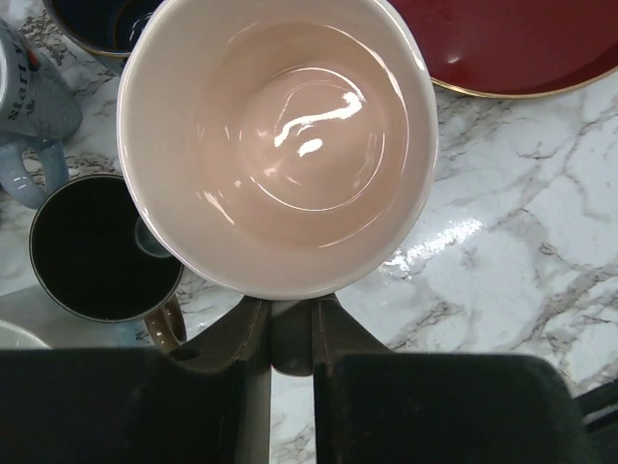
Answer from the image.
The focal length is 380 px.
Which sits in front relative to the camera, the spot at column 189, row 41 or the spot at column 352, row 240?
the spot at column 189, row 41
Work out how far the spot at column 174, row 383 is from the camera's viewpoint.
roughly 1.7 inches
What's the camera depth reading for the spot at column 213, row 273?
roughly 4.5 inches
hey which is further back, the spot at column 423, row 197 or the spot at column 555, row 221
the spot at column 555, row 221
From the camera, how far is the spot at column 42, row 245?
roughly 6.6 inches
